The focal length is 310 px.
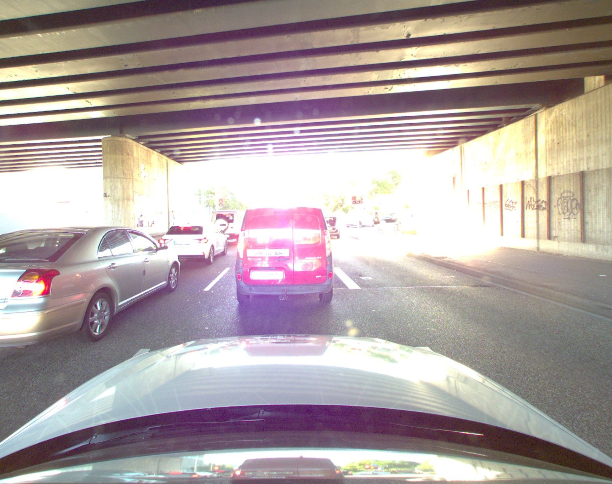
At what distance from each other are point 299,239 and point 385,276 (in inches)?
145

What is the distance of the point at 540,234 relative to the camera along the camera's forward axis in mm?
10919

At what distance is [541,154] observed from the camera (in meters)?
10.6

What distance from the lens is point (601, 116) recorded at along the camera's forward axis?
8.58 meters

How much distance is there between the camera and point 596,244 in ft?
29.8

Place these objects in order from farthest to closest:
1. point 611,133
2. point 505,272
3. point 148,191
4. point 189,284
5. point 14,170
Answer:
point 14,170
point 148,191
point 611,133
point 505,272
point 189,284

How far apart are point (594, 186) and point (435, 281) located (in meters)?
5.62

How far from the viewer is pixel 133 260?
181 inches

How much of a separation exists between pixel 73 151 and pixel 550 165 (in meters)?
20.4

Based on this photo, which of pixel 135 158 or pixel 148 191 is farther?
pixel 148 191

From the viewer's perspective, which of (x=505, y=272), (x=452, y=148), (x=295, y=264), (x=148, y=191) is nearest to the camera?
(x=295, y=264)

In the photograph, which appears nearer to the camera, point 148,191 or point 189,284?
point 189,284

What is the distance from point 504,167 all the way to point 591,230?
156 inches

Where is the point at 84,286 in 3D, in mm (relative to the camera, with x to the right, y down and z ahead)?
(-2615, 514, 3416)

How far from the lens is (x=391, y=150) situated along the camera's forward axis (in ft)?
60.0

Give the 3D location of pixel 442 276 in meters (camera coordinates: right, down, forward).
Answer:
(3.36, 0.83, 8.10)

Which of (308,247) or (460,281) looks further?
(460,281)

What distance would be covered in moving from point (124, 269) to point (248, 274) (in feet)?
6.25

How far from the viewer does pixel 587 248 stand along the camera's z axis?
932 cm

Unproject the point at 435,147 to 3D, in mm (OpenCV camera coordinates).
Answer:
(7344, -5388, 17905)

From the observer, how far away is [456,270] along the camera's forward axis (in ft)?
29.4

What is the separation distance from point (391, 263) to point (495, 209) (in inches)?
229

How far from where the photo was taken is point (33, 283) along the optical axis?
9.78 ft
